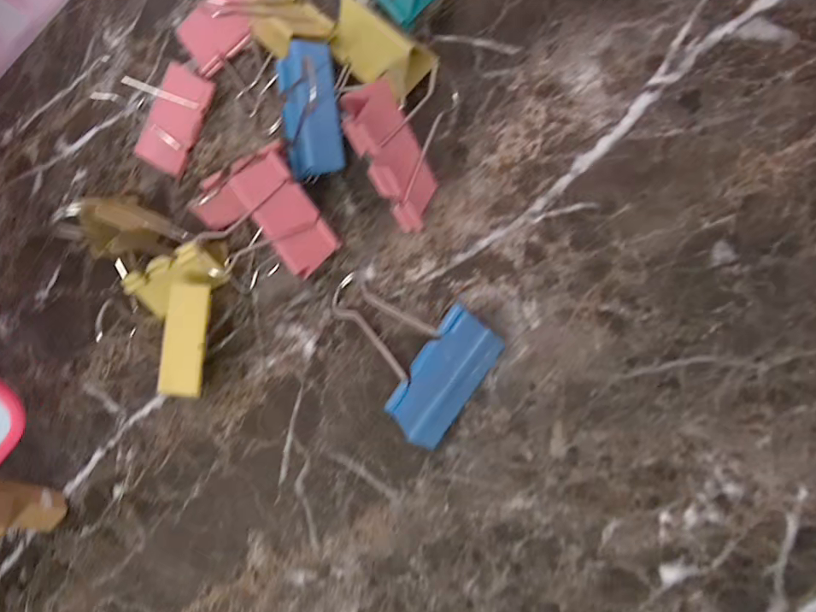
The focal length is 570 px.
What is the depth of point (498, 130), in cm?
24.5
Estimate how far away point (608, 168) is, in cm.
22.3
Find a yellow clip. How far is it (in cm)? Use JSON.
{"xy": [372, 47], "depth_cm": 26.3}
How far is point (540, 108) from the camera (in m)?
0.238
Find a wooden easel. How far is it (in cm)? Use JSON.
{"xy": [13, 507], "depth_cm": 31.4}
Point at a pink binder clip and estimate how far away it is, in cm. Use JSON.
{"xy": [213, 32], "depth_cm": 31.2}
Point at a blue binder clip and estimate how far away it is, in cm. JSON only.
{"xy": [463, 350], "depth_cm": 22.9}
